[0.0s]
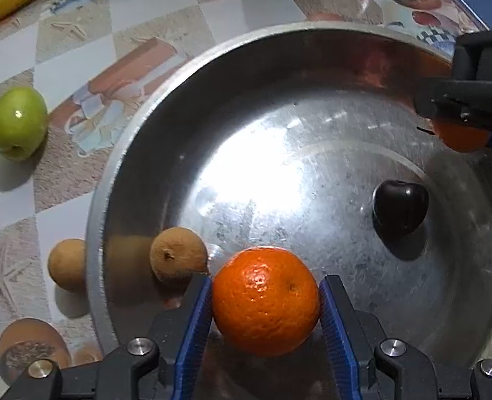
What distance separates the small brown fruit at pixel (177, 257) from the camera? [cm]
13.6cm

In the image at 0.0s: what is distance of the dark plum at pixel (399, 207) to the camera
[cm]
14.3cm

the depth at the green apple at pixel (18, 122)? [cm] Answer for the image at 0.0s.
15.6cm

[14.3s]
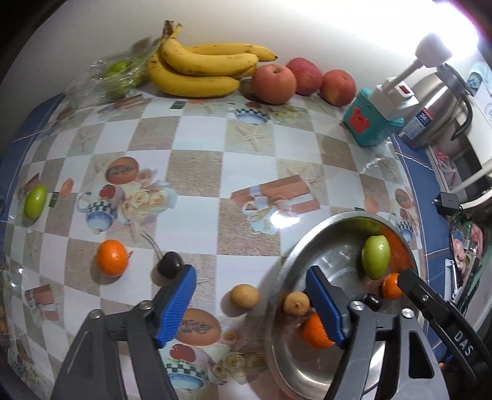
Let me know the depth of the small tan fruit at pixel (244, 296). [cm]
15.6cm

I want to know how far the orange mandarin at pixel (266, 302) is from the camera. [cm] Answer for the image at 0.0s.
10.6cm

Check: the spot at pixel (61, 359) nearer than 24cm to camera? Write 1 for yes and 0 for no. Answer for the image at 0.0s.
1

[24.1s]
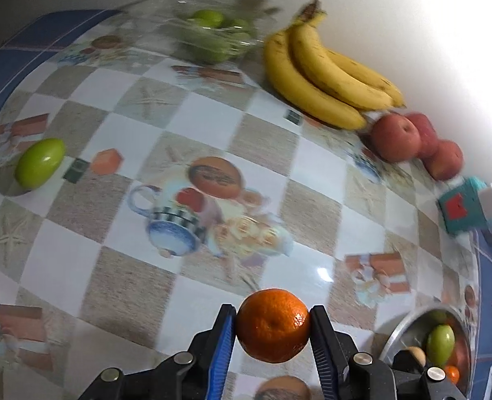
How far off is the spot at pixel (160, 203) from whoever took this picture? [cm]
20.4cm

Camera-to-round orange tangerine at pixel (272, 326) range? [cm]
9.4cm

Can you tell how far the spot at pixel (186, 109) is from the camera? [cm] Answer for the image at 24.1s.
25.3cm

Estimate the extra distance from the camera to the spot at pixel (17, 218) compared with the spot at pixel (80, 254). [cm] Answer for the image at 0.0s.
3.0cm

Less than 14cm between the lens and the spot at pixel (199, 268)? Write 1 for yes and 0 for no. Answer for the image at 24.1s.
0

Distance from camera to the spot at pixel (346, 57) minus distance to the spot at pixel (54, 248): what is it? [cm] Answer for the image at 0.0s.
3.7cm

